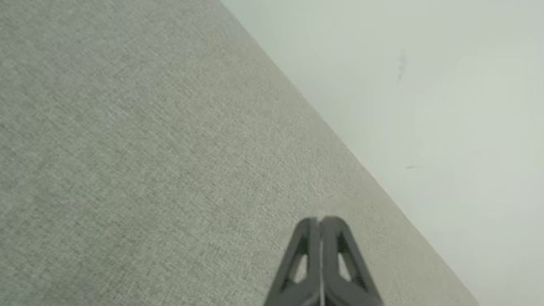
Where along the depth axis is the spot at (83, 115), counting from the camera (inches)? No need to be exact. roughly 7 in
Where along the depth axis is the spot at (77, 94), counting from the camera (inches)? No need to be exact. roughly 8 in
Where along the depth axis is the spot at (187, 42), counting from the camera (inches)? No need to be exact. roughly 11 in
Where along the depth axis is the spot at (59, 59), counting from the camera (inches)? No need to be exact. roughly 8 in
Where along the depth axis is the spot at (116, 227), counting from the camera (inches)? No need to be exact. roughly 7 in
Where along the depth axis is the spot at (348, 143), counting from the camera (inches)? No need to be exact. roughly 26 in
